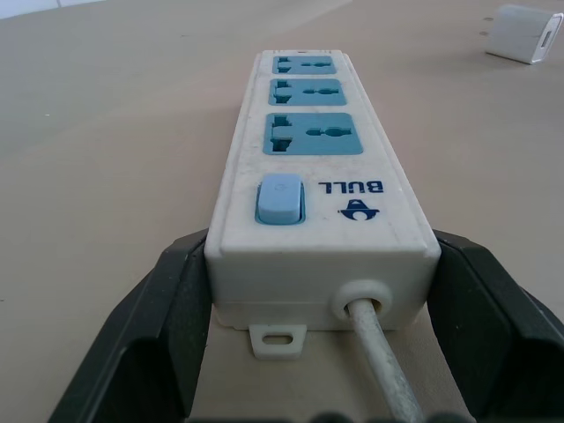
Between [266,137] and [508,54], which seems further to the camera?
[508,54]

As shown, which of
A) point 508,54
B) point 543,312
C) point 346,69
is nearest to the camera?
point 543,312

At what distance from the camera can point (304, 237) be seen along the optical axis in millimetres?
81

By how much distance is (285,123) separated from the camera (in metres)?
0.131

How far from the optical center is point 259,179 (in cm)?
9.9

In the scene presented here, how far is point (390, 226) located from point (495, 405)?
40 mm

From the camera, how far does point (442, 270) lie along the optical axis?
0.262ft

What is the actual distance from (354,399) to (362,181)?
0.057 meters

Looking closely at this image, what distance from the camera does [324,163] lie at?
0.345 ft

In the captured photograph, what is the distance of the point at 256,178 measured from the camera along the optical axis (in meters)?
0.099

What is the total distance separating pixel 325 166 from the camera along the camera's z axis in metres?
0.103

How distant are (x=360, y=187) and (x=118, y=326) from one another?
0.067 metres

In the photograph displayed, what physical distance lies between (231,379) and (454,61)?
0.304m

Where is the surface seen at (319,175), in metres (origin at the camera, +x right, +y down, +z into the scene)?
(0.011, -0.011, 0.100)

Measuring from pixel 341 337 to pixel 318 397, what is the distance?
18 millimetres

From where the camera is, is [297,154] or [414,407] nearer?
[414,407]

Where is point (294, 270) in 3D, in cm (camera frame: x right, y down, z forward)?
(0.3, 1.4, 8.1)

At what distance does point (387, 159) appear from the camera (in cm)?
10.7

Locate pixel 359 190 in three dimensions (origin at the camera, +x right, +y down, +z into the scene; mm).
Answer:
(21, -6, 94)

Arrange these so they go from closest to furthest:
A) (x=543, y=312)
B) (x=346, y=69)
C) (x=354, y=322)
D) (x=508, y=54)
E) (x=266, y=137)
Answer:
(x=543, y=312), (x=354, y=322), (x=266, y=137), (x=346, y=69), (x=508, y=54)

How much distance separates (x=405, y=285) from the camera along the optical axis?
0.083 m
